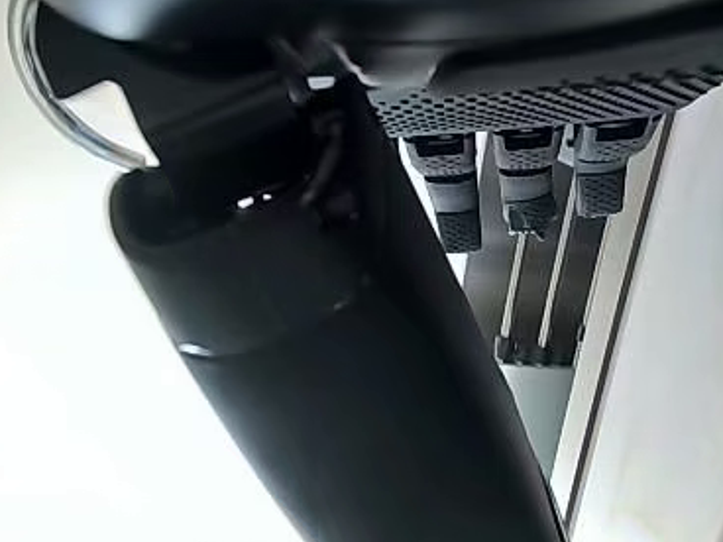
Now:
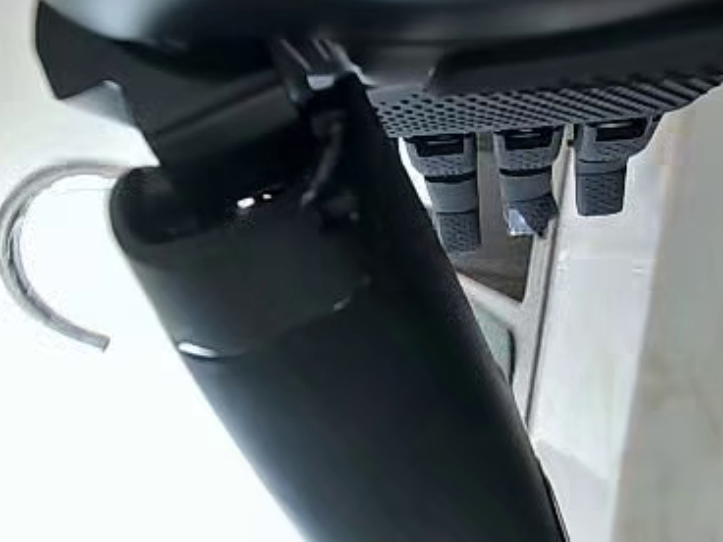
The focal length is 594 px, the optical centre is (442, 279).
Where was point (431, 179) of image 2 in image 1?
on the gripper
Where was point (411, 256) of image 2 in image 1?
on the gripper
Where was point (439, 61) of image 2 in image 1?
on the gripper
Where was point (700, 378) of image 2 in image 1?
out of view
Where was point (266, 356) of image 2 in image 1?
on the gripper
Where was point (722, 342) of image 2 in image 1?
out of view
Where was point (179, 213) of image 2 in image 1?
on the gripper
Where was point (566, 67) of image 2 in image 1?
on the gripper
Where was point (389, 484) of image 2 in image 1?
on the gripper
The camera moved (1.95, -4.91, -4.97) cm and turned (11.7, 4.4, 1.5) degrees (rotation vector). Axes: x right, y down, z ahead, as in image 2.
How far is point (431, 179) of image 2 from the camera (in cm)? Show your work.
Same point in image 1: it moves with the camera, so can't triangulate
Depth ≈ 15.1 cm
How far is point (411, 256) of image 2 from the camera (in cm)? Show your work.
Same point in image 1: it moves with the camera, so can't triangulate
Depth ≈ 6.3 cm
